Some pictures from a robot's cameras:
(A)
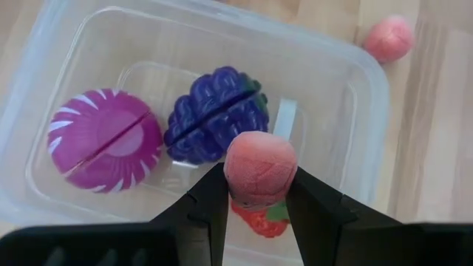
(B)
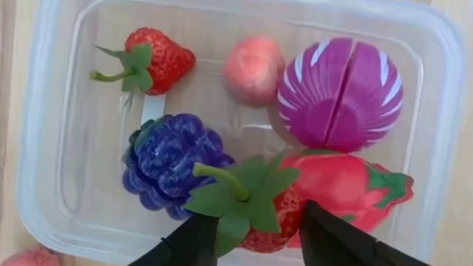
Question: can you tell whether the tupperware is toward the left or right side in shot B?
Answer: left

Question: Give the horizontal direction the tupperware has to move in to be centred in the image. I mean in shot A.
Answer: left

